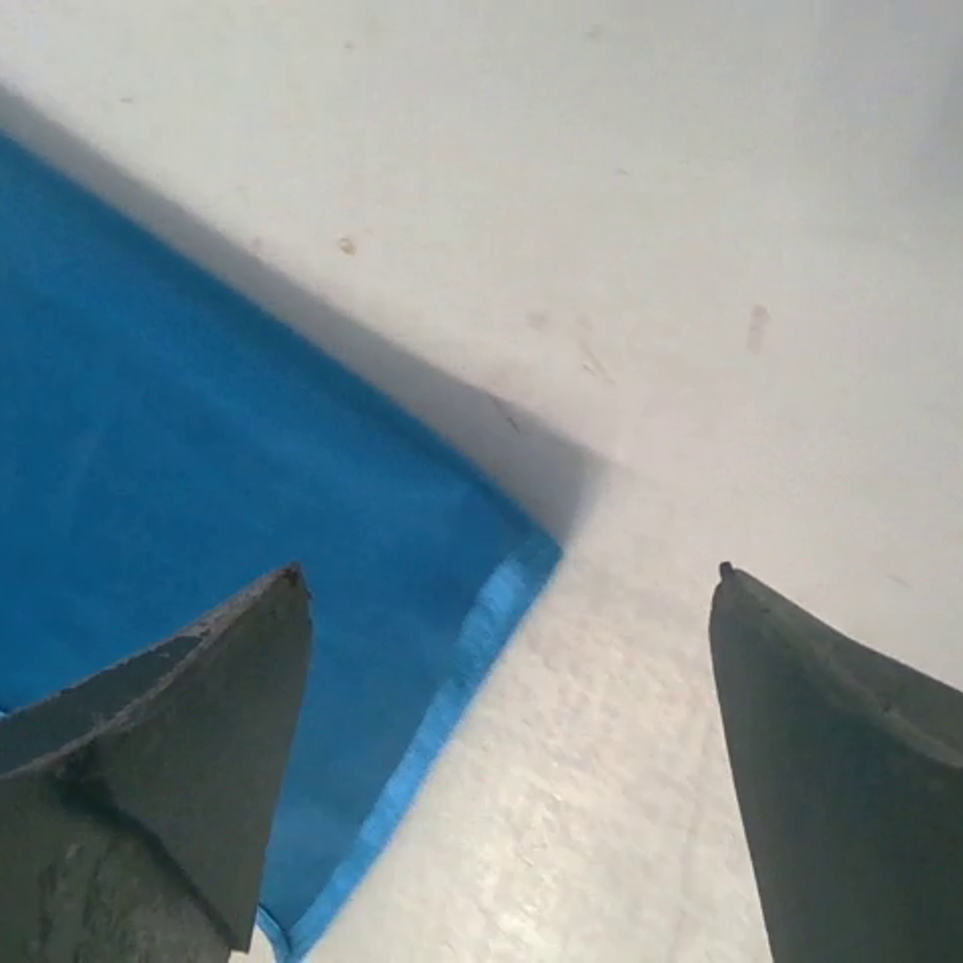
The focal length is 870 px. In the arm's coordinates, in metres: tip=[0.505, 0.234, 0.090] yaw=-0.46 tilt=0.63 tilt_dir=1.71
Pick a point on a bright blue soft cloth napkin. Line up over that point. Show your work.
Bright blue soft cloth napkin: at (117, 450)
Going straight down, the gripper lands at: (627, 442)
Gap right in the picture ~ -0.168 m
Gap up in the picture ~ -0.024 m
Picture right, in the arm's axes = (cos(yaw), sin(yaw)) = (cos(-0.46), sin(-0.46)) = (0.896, -0.444)
Picture up, in the arm's axes = (-sin(yaw), cos(yaw)) = (0.444, 0.896)
Move = gap right * picture right + gap up * picture up = -0.168 * (0.896, -0.444) + (-0.024) * (0.444, 0.896) = (-0.161, 0.053) m
New position = tip + move = (0.505, 0.234) + (-0.161, 0.053) = (0.344, 0.287) m
Length of the move = sqrt((-0.161)**2 + 0.053**2) = 0.169 m
Lined up before moving (within 0.02 m)? 0.169 >= 0.02, so no
